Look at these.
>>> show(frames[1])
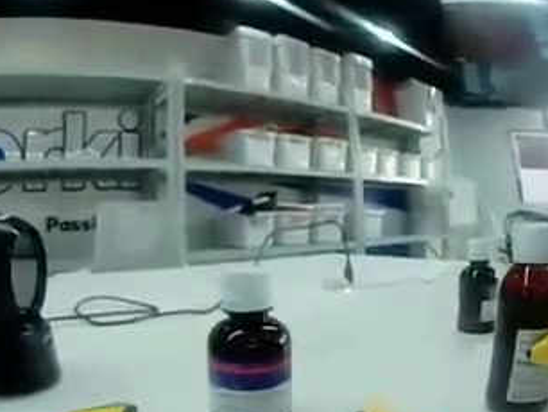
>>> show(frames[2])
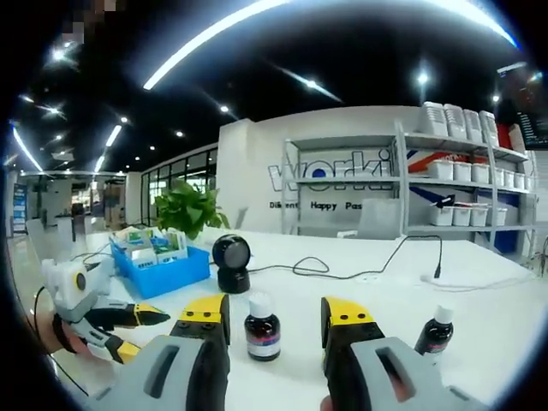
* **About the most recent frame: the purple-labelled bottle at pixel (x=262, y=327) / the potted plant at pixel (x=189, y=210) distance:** 1.9 feet.
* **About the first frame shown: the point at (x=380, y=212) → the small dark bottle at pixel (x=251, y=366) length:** 10.9 feet.
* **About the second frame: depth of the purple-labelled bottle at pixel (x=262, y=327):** 0.6 feet.
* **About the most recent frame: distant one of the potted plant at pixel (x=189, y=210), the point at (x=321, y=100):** The point at (x=321, y=100).
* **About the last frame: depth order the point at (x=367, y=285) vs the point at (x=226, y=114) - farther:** The point at (x=226, y=114).
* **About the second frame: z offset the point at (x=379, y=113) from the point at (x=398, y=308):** 6.4 feet.
